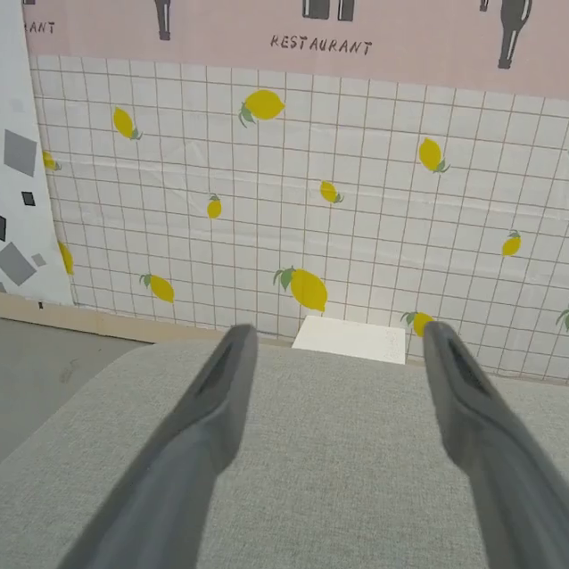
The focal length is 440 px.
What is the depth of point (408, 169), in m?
0.797
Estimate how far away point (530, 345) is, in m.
0.899
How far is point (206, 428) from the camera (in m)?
0.082
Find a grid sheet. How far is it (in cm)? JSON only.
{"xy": [342, 212], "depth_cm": 84.9}
